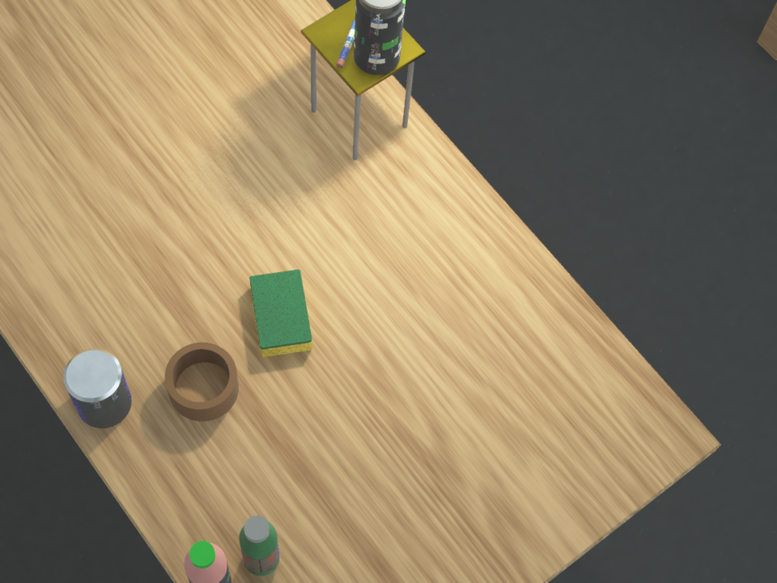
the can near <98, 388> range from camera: 5.6 ft
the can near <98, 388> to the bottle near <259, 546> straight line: 1.0 ft
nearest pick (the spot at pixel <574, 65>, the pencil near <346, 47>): the pencil near <346, 47>
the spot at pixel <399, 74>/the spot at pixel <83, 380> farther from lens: the spot at pixel <399, 74>
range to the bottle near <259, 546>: 5.3 ft
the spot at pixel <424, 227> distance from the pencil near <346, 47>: 1.0 ft
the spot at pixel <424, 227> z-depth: 6.4 ft
